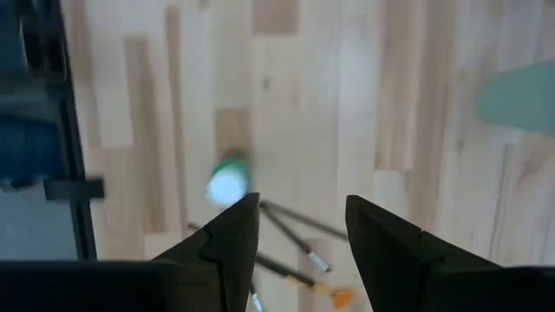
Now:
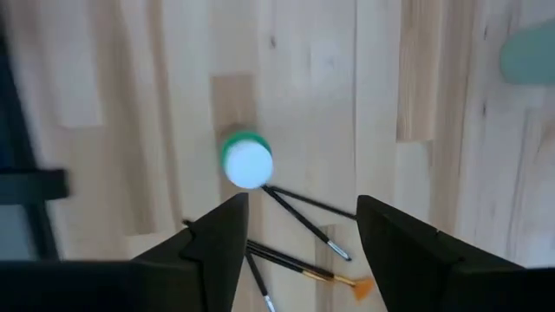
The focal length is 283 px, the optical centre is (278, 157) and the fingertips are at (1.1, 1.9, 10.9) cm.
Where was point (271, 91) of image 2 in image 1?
[264, 122]
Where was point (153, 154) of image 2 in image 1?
[168, 169]
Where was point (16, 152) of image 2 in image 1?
[70, 164]
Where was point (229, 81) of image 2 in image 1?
[229, 113]
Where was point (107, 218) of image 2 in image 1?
[131, 219]
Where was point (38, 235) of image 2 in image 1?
[80, 228]
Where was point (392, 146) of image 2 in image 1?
[370, 174]
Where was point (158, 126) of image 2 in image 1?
[172, 147]
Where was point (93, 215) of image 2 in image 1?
[121, 216]
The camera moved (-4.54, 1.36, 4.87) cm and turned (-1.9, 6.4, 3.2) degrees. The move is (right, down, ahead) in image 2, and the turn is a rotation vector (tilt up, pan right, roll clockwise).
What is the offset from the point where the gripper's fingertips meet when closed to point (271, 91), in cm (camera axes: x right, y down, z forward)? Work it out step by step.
In image 1: (264, 122)
Lens distortion: small
Without the rotation = (264, 122) rotated by (1.9, -6.4, -3.2) degrees = (230, 114)
Parallax in x = 230 − 271 = -41 px
Pixels from centre = 230 − 278 = -48 px
Depth = (focal length × move right − pixels from centre × move ahead) / parallax = (283 × (-4.54) − (-48) × 4.87) / (-41) = (-1284.82 − (-233.76)) / (-41) = -1051.06 / (-41) = 25.6 cm
Right of the camera = (x − centre x) × depth / focal length = (271 − 278) × 25.6 / 283 = -0.6 cm
Down from the camera = (y − centre y) × depth / focal length = (91 − 157) × 25.6 / 283 = -6.0 cm
From the fingertips = (right, down, depth) − fingertips = (-0.6, -6.0, 25.6) − (1.1, 1.9, 10.9) = (-1.7, -7.9, 14.7) cm
Is that point where the fingertips would close? no
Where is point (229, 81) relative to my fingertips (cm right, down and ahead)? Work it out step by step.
In image 1: (229, 113)
Lens distortion: small
Without the rotation = (229, 113) rotated by (1.9, -6.4, -3.2) degrees = (193, 106)
Parallax in x = 193 − 229 = -36 px
Pixels from centre = 193 − 278 = -85 px
Depth = (focal length × move right − pixels from centre × move ahead) / parallax = (283 × (-4.54) − (-85) × 4.87) / (-36) = (-1284.82 − (-413.95)) / (-36) = -870.87 / (-36) = 24.2 cm
Right of the camera = (x − centre x) × depth / focal length = (229 − 278) × 24.2 / 283 = -4.2 cm
Down from the camera = (y − centre y) × depth / focal length = (81 − 157) × 24.2 / 283 = -6.5 cm
From the fingertips = (right, down, depth) − fingertips = (-4.2, -6.5, 24.2) − (1.1, 1.9, 10.9) = (-5.3, -8.4, 13.3) cm
Is that point where the fingertips would close? no
